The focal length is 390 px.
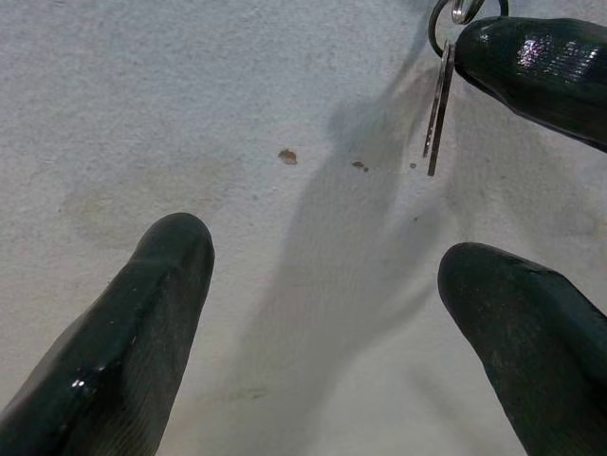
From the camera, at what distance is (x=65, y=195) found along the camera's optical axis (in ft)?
0.535

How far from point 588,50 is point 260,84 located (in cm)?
10.4

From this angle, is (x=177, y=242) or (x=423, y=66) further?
(x=423, y=66)

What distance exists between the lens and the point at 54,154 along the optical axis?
5.98 inches

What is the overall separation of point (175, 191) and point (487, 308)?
0.133 metres

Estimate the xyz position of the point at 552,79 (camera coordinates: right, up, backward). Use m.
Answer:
(0.071, 0.041, -0.109)

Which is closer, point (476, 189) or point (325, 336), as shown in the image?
point (476, 189)

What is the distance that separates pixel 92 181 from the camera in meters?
0.161

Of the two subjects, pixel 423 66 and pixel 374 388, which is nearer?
pixel 423 66

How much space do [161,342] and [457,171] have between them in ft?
0.530

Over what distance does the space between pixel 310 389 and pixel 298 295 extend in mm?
103

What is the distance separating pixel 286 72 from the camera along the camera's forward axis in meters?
0.147

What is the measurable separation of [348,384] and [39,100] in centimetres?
25.9

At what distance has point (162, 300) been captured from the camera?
0.068 meters

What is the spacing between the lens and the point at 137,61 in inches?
5.38

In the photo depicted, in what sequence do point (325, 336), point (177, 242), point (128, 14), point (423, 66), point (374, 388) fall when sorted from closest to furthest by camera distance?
point (177, 242) → point (128, 14) → point (423, 66) → point (325, 336) → point (374, 388)

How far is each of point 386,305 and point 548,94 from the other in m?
0.160

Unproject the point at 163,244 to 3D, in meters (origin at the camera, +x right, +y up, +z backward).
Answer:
(-0.030, -0.004, -0.084)

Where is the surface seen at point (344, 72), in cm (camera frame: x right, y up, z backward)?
(1.6, 5.9, -15.0)

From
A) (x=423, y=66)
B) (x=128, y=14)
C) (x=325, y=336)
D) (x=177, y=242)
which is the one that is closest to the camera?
(x=177, y=242)

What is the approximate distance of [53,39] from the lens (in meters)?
0.129

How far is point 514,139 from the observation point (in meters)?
0.180

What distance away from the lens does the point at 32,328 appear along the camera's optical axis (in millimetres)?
208
